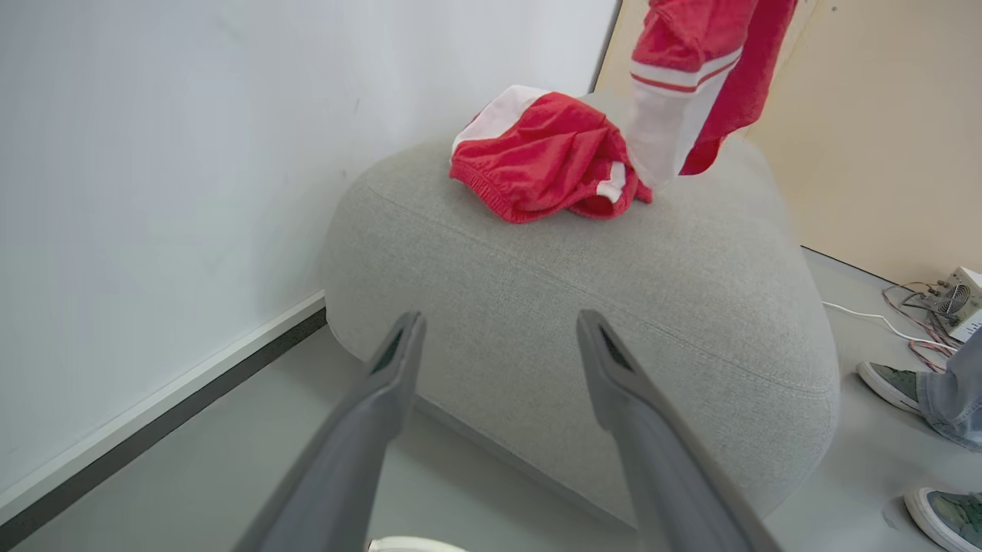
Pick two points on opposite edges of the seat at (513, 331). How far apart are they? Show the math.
Physical size ≈ 54.7 cm
Edges: (333, 332), (831, 331)
Size in pixels = √((831 - 333)² + (332 - 331)²) = 498 px
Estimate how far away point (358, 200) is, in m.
0.399
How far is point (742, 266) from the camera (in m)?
0.362
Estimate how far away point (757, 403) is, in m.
0.292
